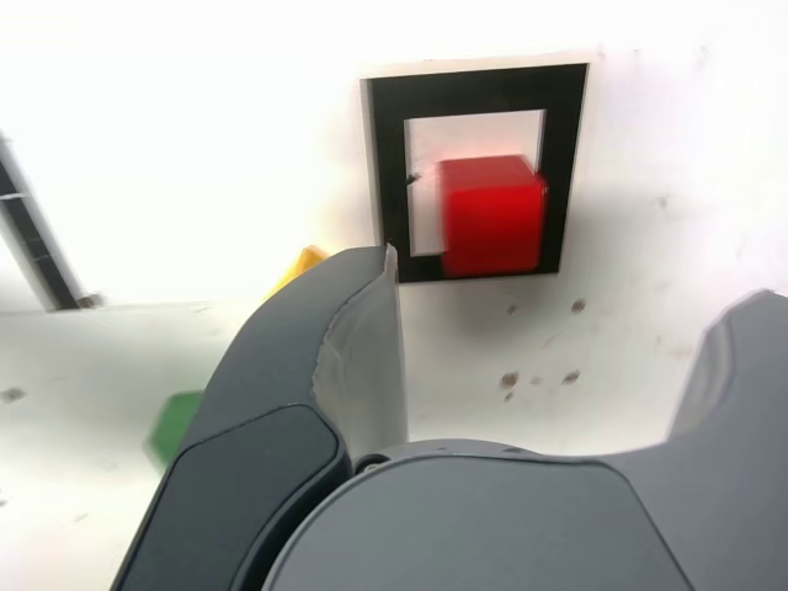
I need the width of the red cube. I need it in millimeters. 42 millimeters
